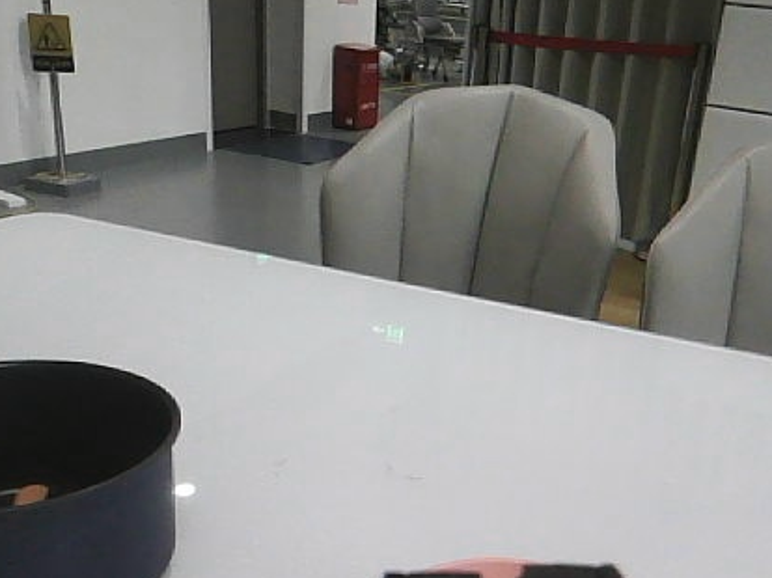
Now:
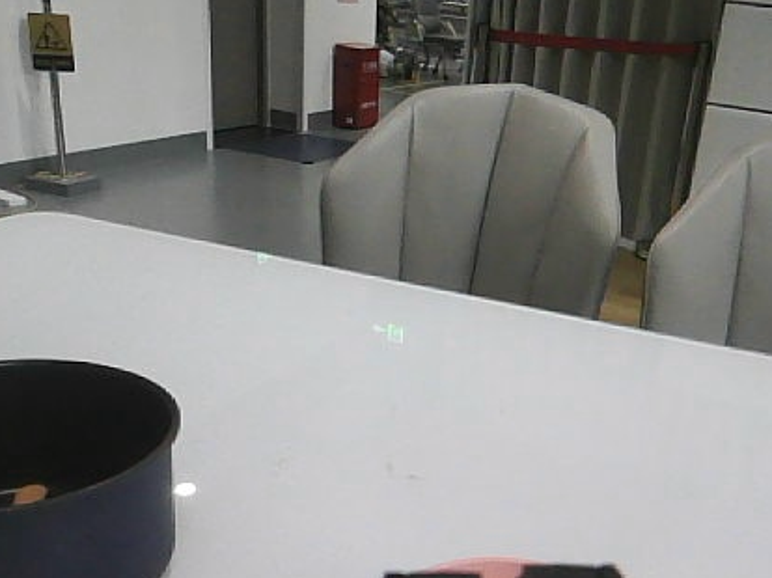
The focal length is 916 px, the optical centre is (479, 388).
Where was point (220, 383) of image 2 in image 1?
[221, 383]
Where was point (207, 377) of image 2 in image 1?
[208, 378]
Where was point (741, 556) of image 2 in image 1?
[740, 557]
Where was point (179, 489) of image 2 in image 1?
[180, 489]
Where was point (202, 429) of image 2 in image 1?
[202, 430]
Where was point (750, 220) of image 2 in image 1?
[749, 222]
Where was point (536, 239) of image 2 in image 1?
[535, 240]
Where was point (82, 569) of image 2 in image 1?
[83, 569]
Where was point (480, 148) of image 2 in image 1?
[479, 149]
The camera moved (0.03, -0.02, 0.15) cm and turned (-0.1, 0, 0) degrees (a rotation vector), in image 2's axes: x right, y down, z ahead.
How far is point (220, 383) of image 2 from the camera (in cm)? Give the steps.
In image 1: (221, 383)
Lens distortion: small
Without the rotation = (221, 383) rotated by (0.1, 0, 0) degrees = (221, 381)
Shift in y = 381 - 383 = -2 px, too small to triangulate
Depth: about 74.4 cm
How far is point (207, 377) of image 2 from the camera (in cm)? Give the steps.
In image 1: (208, 378)
Lens distortion: small
Without the rotation = (208, 378) rotated by (0.1, 0, 0) degrees = (208, 376)
Shift in x = 208 - 207 = 1 px, too small to triangulate
Depth: about 75.3 cm
